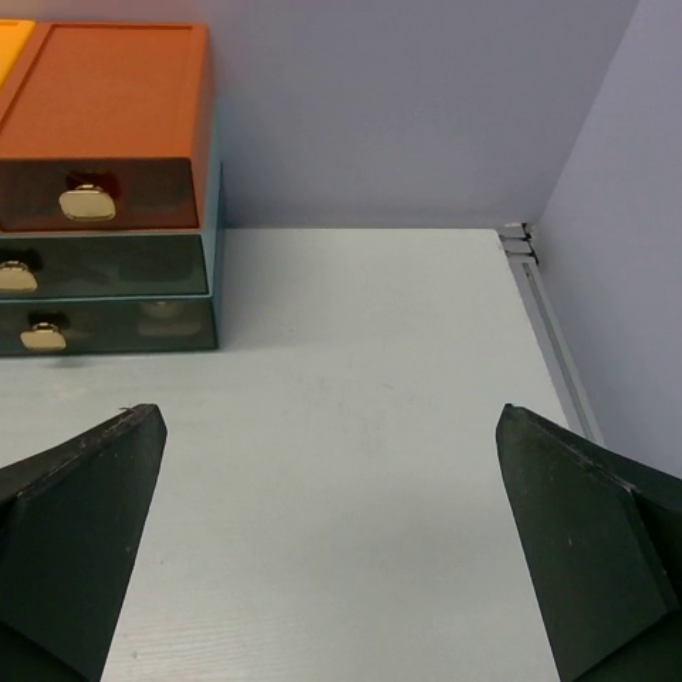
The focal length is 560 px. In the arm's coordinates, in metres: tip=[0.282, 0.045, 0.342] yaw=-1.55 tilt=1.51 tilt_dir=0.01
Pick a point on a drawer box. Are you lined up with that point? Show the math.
Drawer box: at (61, 213)
Where the gripper would land if lowered vertically: (302, 645)
Error right in the picture: about -0.200 m
Error up in the picture: about 0.268 m
Picture right, in the arm's axes = (cos(yaw), sin(yaw)) = (cos(-1.55), sin(-1.55)) = (0.021, -1.000)
Picture up, in the arm's axes = (-sin(yaw), cos(yaw)) = (1.000, 0.021)
Move = error right * picture right + error up * picture up = -0.200 * (0.021, -1.000) + 0.268 * (1.000, 0.021) = (0.264, 0.206) m
New position = tip + move = (0.282, 0.045) + (0.264, 0.206) = (0.546, 0.251) m
Distance to move = sqrt(0.264^2 + 0.206^2) = 0.335 m
Lined up (within 0.02 m)? 0.335 >= 0.02, so no
